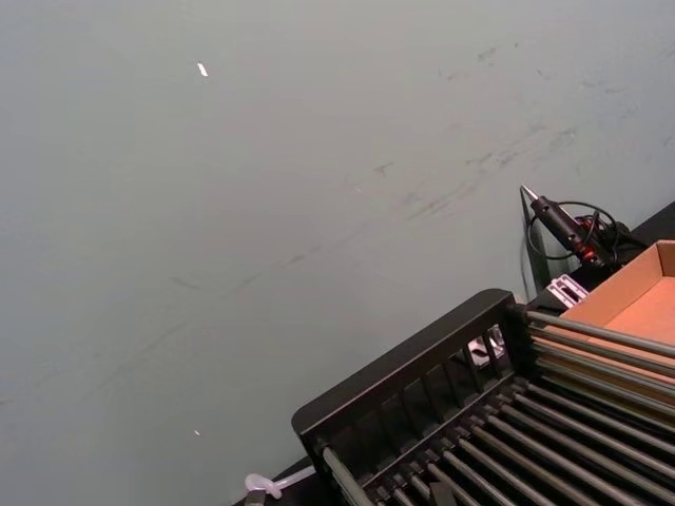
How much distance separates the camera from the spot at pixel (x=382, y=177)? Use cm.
42.7 centimetres

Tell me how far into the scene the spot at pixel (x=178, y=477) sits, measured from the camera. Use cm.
39.2 centimetres

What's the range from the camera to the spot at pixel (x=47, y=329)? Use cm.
33.2 centimetres

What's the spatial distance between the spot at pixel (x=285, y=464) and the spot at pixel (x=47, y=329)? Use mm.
257 millimetres

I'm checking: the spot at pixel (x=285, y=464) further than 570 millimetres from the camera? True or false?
False

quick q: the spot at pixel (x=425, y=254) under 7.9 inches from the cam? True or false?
False

